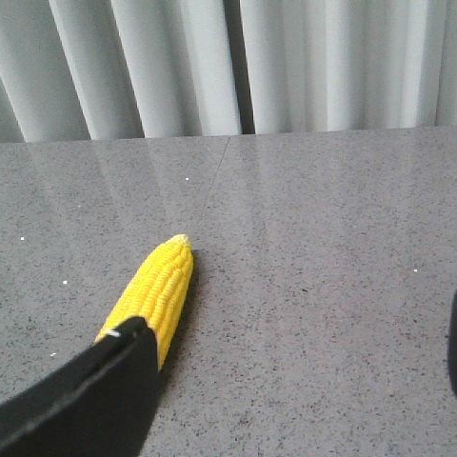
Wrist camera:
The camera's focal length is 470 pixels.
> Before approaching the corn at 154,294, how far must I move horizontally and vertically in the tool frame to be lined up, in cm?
11.6 cm to the left, 11.5 cm down
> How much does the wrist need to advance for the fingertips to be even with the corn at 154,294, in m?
roughly 0.226 m
